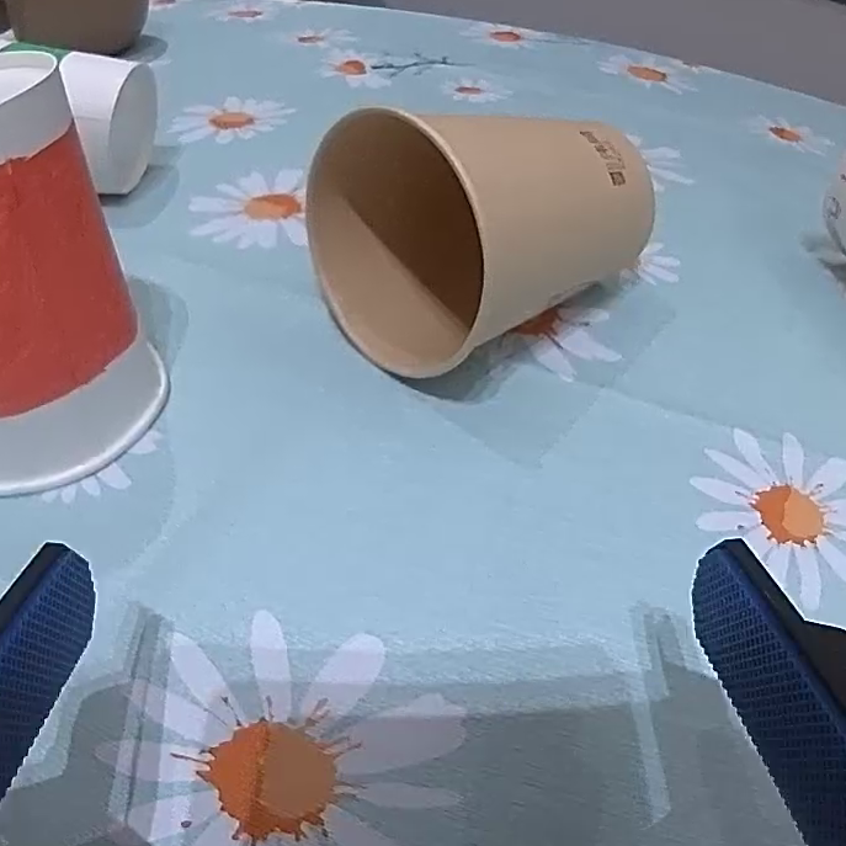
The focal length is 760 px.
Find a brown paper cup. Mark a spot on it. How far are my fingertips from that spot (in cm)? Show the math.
Where the fingertips would meet: at (389, 549), depth ~ 12.9 cm
Brown paper cup: at (450, 228), depth ~ 24.0 cm
Ahead = object depth - fingertip depth = 24.0 - 12.9 = 11.1 cm
Right of the fingertips ~ 2.0 cm
Down from the fingertips ~ -7.2 cm
Straight-line distance = sqrt(ahead**2 + right**2 + down**2) = sqrt(11.1**2 + 2.0**2 + (-7.2)**2) = 13.4 cm
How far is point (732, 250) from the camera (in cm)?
26.8
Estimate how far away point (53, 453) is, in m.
0.169
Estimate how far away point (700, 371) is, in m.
0.210
